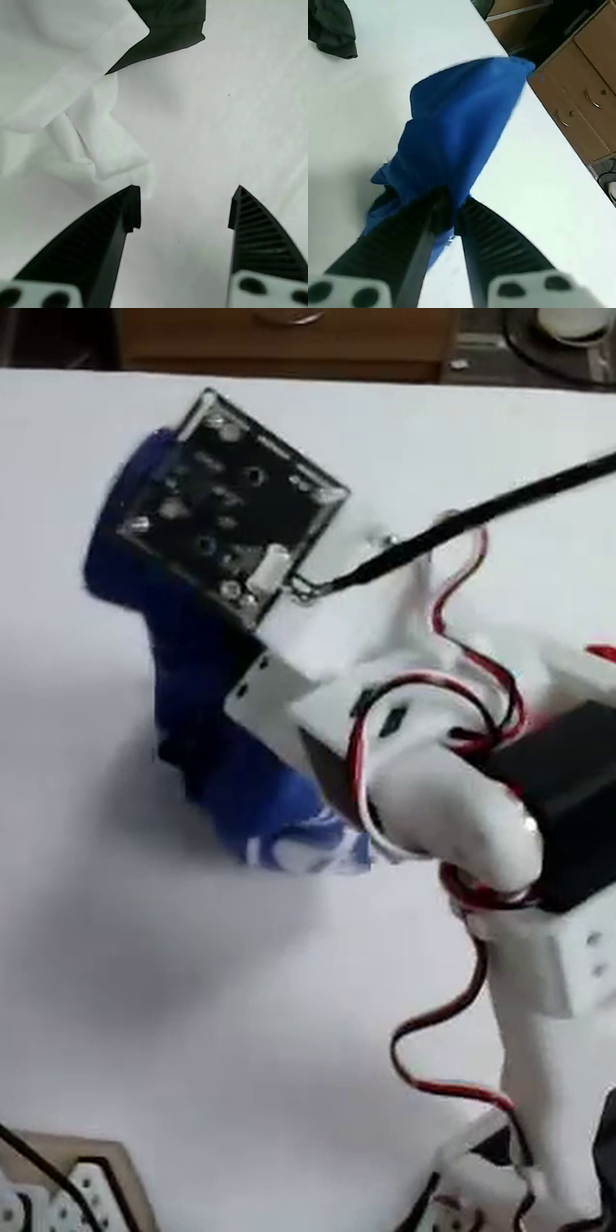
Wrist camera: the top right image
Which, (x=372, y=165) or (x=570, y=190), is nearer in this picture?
(x=372, y=165)

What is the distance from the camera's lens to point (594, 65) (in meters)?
1.28

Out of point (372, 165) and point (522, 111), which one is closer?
point (372, 165)

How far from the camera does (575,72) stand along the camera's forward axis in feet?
4.49

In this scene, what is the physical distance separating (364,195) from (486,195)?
6.41 inches

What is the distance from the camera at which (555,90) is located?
149.5 centimetres

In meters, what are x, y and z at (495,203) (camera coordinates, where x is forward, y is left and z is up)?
(0.409, -0.047, -0.070)

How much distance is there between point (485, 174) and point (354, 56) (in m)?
0.24

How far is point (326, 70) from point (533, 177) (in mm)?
332

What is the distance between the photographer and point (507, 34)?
1.66m

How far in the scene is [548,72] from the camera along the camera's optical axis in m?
1.47

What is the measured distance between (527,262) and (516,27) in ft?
5.84

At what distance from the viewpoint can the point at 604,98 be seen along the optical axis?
1.32 m

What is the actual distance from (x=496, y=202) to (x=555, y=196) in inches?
4.14

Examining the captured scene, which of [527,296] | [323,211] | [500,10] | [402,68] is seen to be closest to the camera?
[527,296]

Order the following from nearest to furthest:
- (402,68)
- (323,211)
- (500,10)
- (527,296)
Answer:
(527,296), (323,211), (402,68), (500,10)

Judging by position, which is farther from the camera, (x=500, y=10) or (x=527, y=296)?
(x=500, y=10)

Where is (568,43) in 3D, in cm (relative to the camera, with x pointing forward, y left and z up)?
(132.6, -49.0, 50.7)

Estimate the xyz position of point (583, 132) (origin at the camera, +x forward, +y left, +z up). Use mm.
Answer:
(1485, -622, 107)

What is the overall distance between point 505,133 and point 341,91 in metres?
0.24

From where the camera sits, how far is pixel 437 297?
33.7cm

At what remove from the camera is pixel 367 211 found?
0.34m

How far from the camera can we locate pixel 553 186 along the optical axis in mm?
459
